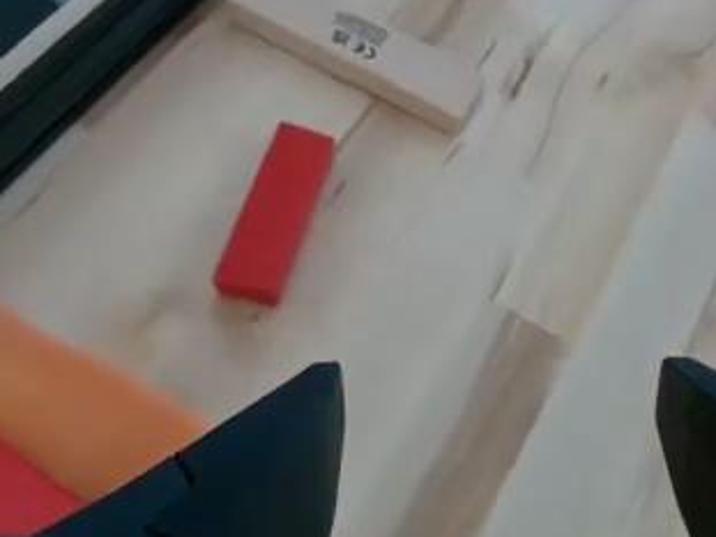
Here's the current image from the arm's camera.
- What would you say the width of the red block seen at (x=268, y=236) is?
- 1.0 inches
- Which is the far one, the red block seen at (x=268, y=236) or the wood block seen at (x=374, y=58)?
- The wood block
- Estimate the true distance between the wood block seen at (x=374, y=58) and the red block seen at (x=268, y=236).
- 4.0 inches
